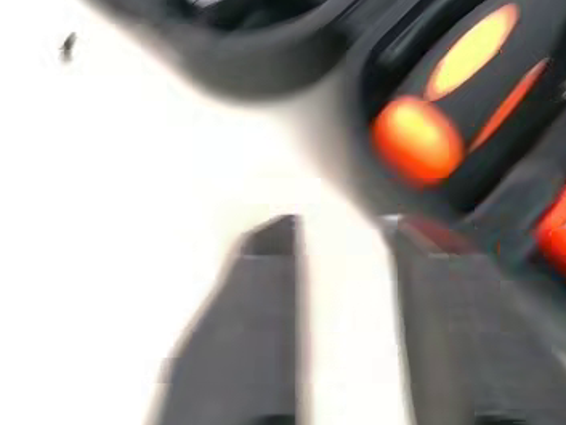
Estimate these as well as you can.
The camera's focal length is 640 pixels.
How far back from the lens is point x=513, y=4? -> 15.1 cm, roughly.
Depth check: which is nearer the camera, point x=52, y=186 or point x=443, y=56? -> Point x=443, y=56 is closest.
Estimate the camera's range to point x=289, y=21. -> Roughly 16.0 cm.
